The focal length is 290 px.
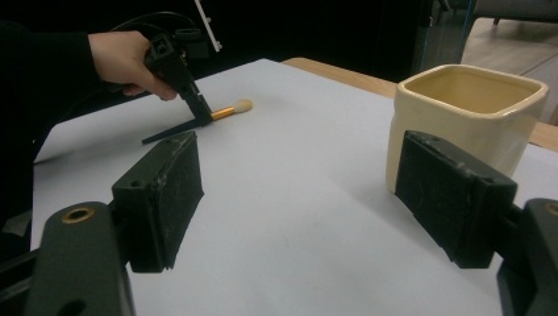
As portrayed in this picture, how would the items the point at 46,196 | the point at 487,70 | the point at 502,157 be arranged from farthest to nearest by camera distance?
the point at 46,196 → the point at 487,70 → the point at 502,157

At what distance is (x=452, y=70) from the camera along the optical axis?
0.253 meters

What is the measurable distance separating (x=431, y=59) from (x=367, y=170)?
66.94 inches

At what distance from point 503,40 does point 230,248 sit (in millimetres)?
3379

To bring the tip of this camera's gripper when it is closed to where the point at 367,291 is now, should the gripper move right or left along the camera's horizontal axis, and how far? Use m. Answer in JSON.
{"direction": "right", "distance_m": 0.057}

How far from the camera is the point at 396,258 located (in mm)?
229

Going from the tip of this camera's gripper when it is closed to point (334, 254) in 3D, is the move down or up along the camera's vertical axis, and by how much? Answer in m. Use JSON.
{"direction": "down", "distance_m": 0.075}

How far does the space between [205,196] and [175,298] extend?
115 millimetres

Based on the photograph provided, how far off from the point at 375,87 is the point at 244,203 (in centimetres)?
37.6

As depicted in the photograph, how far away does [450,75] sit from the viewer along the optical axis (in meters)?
0.256

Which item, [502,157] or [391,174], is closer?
[502,157]

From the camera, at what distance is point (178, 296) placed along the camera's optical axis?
0.224 meters

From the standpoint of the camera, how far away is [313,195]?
30.0 centimetres

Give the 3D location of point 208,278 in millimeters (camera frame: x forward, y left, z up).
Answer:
(234, 57, -99)

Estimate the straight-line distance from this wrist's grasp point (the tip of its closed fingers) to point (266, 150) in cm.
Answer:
26.8

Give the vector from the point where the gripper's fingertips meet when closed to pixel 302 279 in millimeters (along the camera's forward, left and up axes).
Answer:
(111, -9, -89)

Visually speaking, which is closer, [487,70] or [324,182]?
[487,70]

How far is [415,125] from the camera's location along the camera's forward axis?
0.224 meters

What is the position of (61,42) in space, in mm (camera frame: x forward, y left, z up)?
(339, 260, 137)

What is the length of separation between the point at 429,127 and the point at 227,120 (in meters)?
0.320

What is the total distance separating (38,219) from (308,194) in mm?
301

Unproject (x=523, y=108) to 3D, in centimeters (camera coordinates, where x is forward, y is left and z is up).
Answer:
(18.5, -16.0, 3.2)

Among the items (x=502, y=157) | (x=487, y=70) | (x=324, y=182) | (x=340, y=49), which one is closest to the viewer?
(x=502, y=157)

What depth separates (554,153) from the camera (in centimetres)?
30.8

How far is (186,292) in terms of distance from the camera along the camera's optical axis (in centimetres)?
22.6

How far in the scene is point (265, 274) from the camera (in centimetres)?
23.2

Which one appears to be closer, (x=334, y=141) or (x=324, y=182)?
(x=324, y=182)
